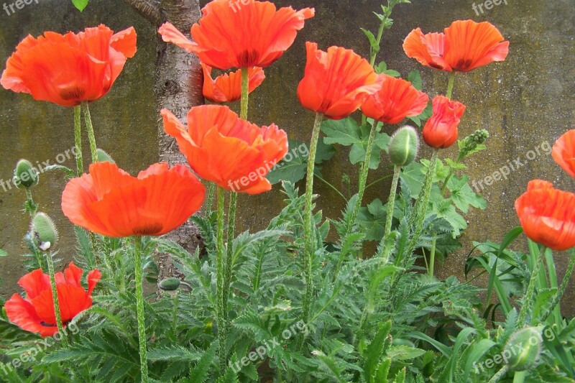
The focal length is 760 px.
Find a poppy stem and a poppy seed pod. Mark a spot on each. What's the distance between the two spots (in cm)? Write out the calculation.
Poppy stem: pixel (309, 220), depth ≈ 65.2 cm
Poppy seed pod: pixel (523, 348), depth ≈ 60.2 cm
Offset across the image ≈ 19.5 cm
Depth offset = 65.2 - 60.2 = 5.0 cm
Distance = √(offset across the image² + depth offset²) = √(19.5² + 5.0²) = 20.1 cm
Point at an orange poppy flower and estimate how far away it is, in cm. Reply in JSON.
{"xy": [132, 199], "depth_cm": 55.7}
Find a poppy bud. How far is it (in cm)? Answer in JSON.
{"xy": [443, 123], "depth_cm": 77.9}
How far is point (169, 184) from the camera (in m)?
0.56
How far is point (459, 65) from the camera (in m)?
0.82
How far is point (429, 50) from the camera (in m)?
0.82
